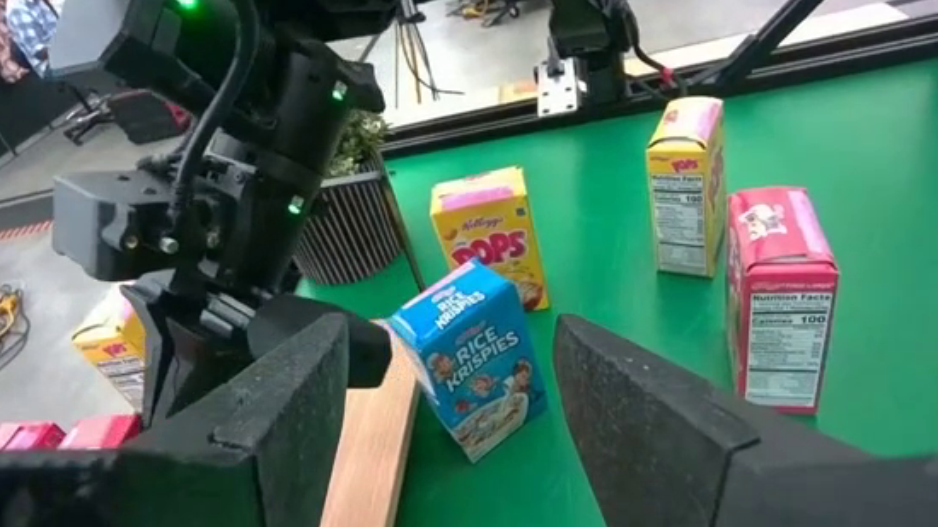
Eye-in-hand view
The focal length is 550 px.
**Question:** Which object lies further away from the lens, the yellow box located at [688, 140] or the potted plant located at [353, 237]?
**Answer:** potted plant

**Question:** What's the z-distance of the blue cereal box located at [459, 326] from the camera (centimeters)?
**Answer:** 32.2

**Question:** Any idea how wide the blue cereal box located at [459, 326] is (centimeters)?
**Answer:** 7.7

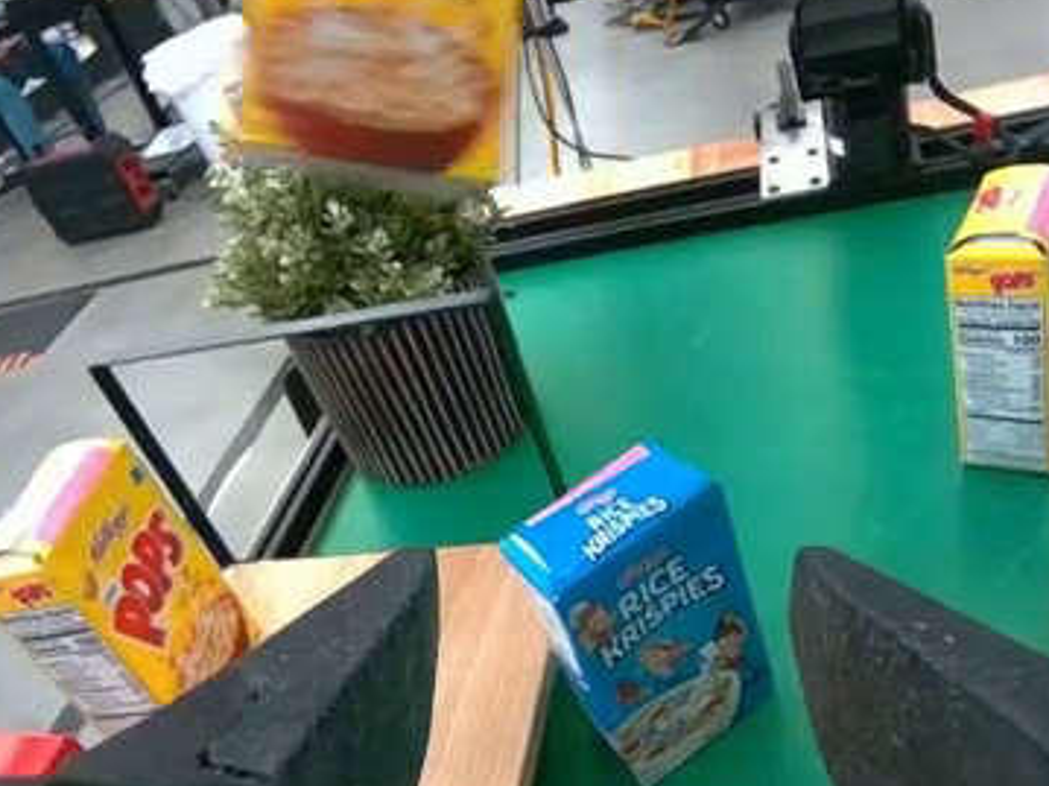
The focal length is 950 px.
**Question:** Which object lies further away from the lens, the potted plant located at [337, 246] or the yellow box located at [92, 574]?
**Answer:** potted plant

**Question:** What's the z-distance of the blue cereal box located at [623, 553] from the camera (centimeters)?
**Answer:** 32.2

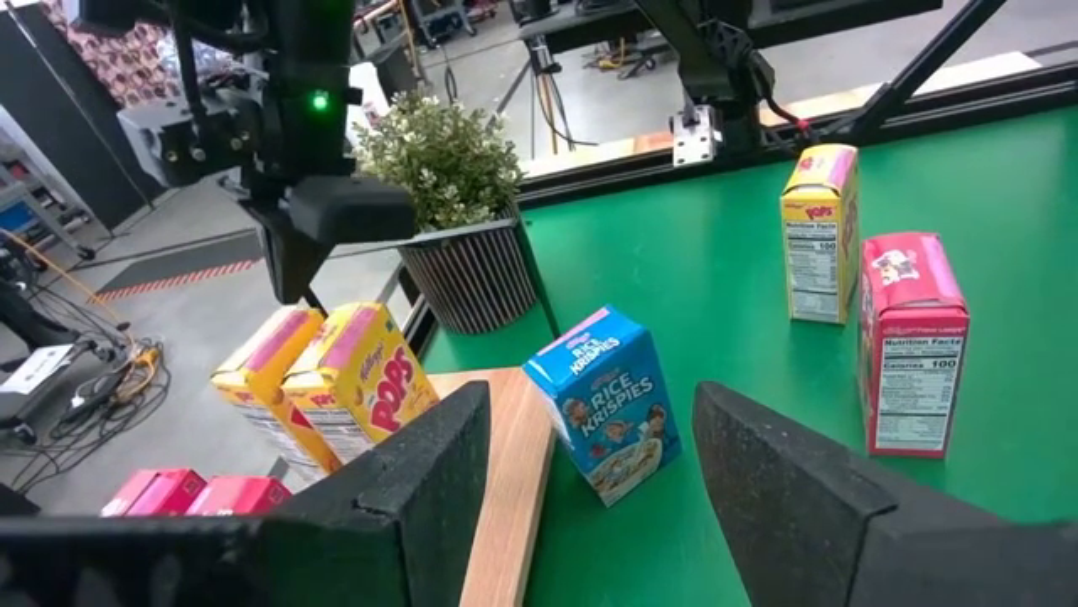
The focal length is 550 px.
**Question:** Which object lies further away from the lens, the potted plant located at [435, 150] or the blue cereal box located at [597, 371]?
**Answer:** potted plant

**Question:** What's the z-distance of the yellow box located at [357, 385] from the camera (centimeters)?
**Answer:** 33.1

